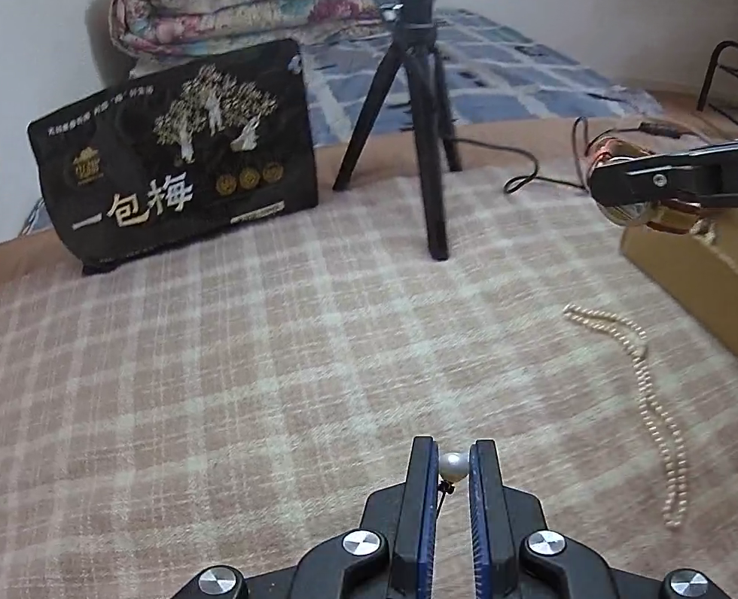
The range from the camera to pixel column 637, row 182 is 6 in.
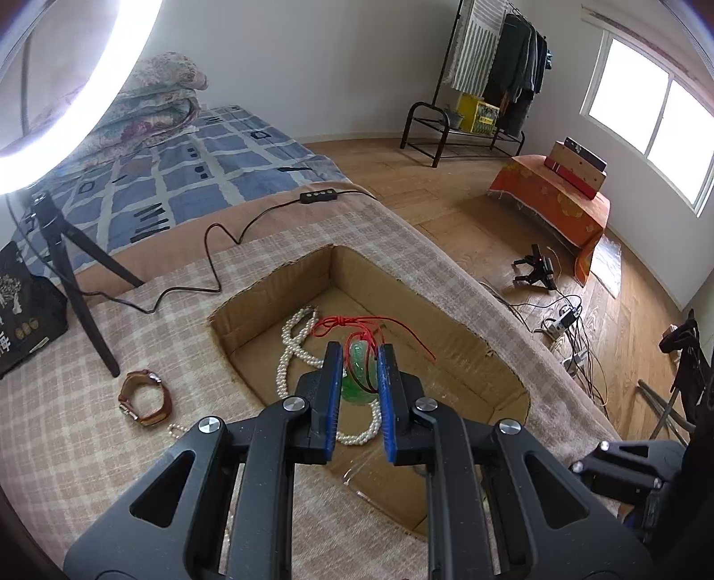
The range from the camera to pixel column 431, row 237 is 41 in.
